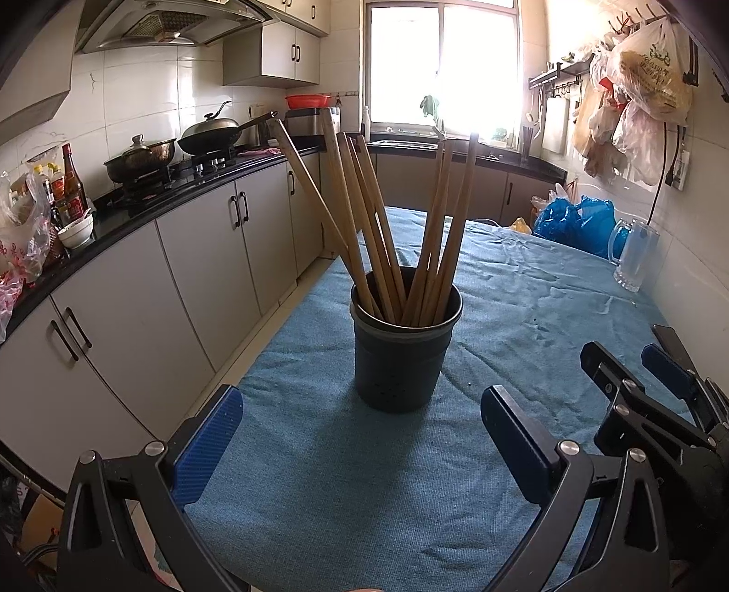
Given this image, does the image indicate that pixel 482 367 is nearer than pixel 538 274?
Yes

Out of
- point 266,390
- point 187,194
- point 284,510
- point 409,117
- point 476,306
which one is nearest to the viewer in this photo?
point 284,510

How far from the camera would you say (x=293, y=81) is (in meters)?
1.479

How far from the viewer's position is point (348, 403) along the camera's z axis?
233 mm

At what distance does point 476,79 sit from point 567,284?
1911mm

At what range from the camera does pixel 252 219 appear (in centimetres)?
110.5

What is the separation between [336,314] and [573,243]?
2.684 feet

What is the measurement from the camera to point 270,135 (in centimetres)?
160.0

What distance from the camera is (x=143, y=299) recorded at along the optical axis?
2.102ft

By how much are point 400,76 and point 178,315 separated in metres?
2.114

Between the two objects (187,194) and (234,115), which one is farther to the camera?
(234,115)

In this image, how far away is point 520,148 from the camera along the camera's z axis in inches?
61.18

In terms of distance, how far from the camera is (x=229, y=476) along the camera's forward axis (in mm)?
166

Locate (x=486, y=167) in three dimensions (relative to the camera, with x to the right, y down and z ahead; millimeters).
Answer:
(658, -698, 1306)

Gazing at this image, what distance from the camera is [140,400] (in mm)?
635

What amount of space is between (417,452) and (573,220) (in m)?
0.882

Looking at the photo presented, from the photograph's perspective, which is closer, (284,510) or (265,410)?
(284,510)

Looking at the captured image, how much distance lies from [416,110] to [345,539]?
2.289 meters

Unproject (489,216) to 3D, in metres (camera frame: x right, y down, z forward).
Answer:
(0.707, -0.453, 1.448)

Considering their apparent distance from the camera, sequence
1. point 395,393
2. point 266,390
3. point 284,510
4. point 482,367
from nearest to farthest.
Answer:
point 284,510
point 395,393
point 266,390
point 482,367

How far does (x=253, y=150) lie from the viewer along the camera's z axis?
4.523 ft

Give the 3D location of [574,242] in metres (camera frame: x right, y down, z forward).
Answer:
(0.667, -0.178, 0.705)

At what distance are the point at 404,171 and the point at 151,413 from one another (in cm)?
163.0
